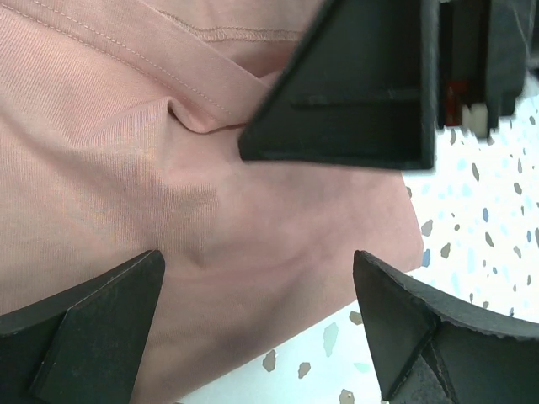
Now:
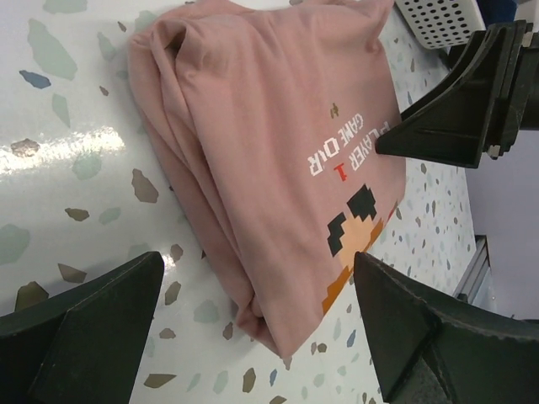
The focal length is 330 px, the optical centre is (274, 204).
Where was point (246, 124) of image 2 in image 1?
hidden
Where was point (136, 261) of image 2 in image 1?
on the gripper
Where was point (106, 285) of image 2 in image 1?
on the gripper
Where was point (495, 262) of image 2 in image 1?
out of view
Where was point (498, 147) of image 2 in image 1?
moved
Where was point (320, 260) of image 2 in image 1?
hidden
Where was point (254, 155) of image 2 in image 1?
hidden
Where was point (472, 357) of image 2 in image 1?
on the gripper
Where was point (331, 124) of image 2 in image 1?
moved
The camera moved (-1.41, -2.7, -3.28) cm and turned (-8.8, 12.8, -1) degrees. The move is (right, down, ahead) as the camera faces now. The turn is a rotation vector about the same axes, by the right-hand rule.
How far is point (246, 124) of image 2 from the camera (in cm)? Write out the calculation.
Match in image 1: hidden, so can't triangulate
Depth by eye ~ 17.9 cm
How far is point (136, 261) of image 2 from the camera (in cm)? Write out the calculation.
Match in image 1: it moves with the camera, so can't triangulate
Depth by eye ~ 12.7 cm
